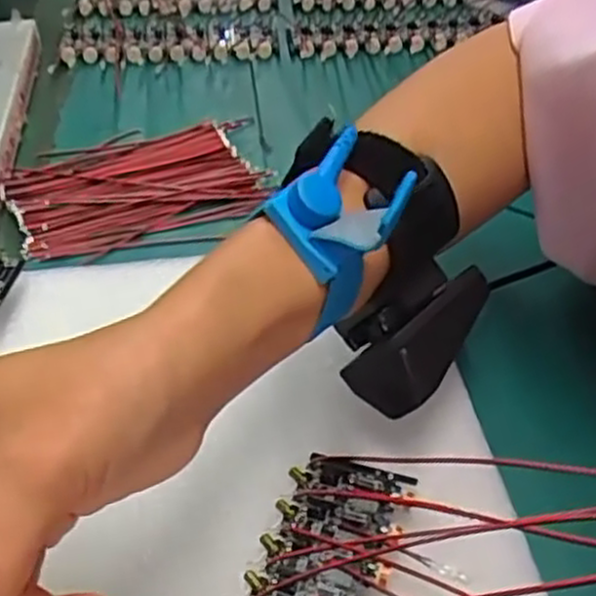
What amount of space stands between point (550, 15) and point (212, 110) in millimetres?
282

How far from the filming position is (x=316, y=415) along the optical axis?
313 millimetres

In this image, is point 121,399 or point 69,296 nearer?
point 121,399

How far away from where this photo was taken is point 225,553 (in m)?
0.269

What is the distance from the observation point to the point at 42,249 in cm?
40.7

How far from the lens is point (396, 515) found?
27.1 cm

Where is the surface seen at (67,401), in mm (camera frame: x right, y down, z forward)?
(-56, 25, 178)

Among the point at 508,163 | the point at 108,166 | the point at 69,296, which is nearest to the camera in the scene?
the point at 508,163

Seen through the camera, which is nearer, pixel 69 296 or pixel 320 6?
pixel 69 296

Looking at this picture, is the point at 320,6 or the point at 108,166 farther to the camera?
the point at 320,6

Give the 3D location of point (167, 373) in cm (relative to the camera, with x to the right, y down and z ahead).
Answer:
(-3.4, 2.0, 19.5)

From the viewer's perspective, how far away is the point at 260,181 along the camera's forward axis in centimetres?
45.4

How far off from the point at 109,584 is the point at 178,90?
0.385 metres

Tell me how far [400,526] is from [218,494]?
0.230 ft

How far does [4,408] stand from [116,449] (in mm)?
29

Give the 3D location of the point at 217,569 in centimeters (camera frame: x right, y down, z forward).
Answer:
(-2.9, 9.8, 26.4)

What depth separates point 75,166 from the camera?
0.450 metres

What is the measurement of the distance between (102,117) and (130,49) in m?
0.084

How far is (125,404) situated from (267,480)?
12.4cm

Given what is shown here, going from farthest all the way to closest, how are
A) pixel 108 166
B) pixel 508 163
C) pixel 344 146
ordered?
pixel 108 166
pixel 508 163
pixel 344 146

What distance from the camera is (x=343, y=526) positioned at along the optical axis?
0.269m

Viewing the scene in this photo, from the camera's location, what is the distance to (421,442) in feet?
1.018

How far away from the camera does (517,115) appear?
0.974 ft
